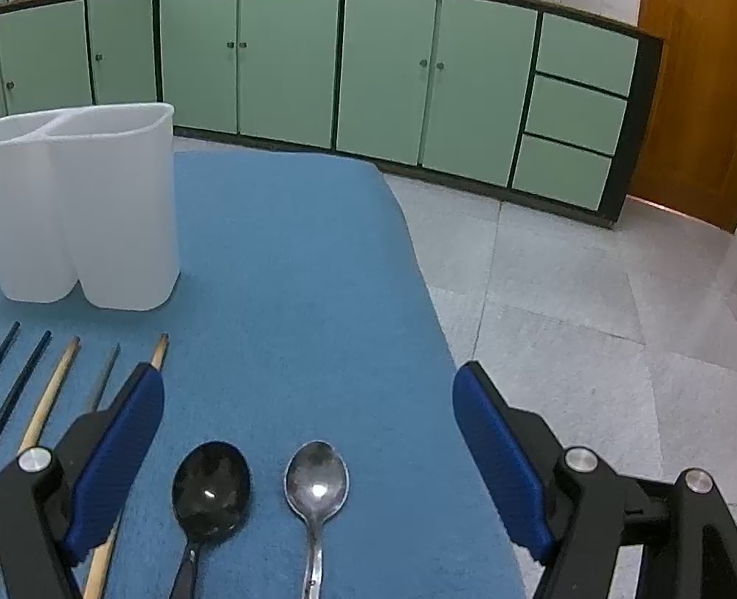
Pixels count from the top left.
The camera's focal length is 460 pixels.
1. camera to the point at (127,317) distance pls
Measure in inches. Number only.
10.3
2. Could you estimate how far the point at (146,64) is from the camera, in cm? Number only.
171.8
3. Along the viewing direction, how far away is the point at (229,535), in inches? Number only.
6.6
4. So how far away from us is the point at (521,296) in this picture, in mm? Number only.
1220
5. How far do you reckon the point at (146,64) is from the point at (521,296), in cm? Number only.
187.4
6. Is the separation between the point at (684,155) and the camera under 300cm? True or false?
true
